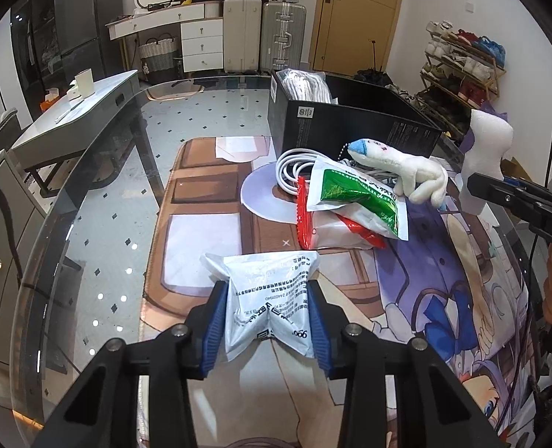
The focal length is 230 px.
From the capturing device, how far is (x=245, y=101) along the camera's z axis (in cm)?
35.6

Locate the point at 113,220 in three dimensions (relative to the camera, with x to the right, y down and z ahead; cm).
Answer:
(-15.4, -0.4, 17.6)

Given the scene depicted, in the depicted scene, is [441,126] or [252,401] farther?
[441,126]

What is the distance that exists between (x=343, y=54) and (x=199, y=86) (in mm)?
2258

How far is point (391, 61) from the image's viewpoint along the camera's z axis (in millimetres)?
1798

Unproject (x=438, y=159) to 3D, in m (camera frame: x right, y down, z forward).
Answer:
(0.264, -0.105, 0.287)

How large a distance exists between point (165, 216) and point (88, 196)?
135 millimetres

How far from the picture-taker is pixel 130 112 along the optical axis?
32.5 centimetres

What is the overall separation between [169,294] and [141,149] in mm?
219

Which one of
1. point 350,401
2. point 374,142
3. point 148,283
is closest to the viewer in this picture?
point 350,401

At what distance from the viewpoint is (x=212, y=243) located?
157 millimetres

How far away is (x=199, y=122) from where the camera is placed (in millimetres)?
290

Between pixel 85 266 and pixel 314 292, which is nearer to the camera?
pixel 314 292

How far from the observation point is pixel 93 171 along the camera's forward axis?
224 mm

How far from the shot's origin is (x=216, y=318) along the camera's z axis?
0.087 m

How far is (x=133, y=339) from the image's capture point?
0.112m

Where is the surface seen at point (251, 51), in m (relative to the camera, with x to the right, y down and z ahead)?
(-0.185, -1.404, 1.438)

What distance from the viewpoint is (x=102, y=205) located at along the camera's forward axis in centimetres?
18.8

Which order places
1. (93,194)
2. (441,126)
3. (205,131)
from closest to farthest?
(93,194) → (205,131) → (441,126)

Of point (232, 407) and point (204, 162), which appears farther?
point (204, 162)

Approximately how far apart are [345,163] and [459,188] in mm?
221

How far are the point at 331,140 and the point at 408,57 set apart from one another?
8.182 ft

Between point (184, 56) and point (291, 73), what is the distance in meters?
1.858
